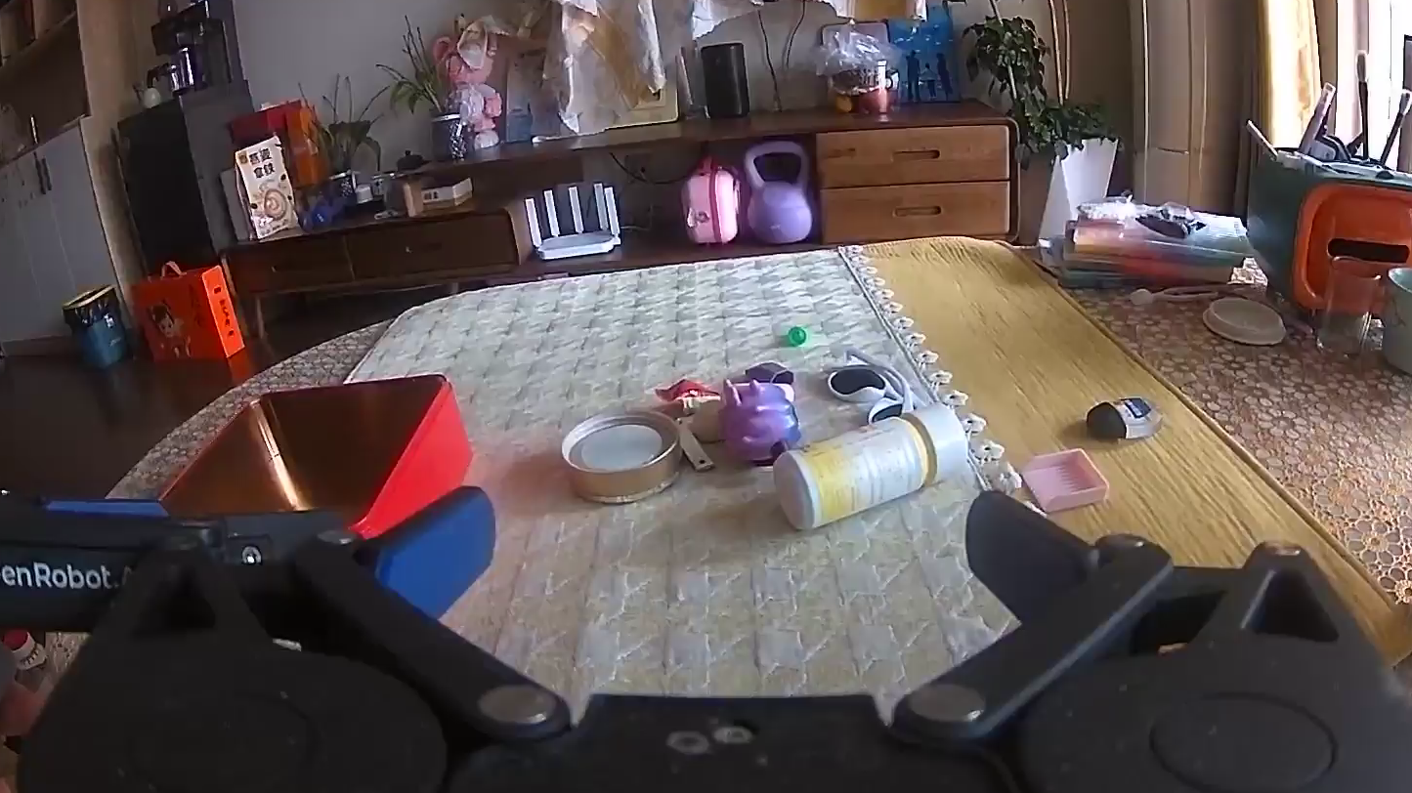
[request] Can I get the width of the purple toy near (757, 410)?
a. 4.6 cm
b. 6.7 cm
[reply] a.
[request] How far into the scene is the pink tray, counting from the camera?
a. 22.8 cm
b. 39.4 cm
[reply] b.
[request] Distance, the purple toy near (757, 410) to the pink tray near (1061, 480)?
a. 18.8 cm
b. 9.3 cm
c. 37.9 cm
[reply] a.
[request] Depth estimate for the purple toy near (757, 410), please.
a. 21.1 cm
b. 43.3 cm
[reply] b.
